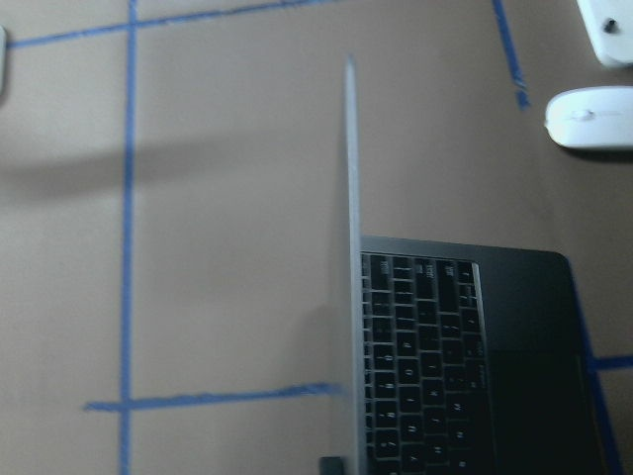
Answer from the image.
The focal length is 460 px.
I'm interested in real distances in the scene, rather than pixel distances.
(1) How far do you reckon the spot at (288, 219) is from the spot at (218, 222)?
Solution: ~6.7cm
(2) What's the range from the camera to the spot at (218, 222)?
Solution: ~43.7cm
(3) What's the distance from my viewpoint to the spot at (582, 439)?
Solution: ~35.8cm
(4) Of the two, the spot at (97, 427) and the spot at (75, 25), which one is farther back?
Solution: the spot at (75, 25)
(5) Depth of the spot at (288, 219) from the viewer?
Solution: ~43.5cm
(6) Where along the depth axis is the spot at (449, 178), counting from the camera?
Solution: ~43.1cm
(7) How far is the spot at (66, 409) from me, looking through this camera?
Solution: ~40.9cm
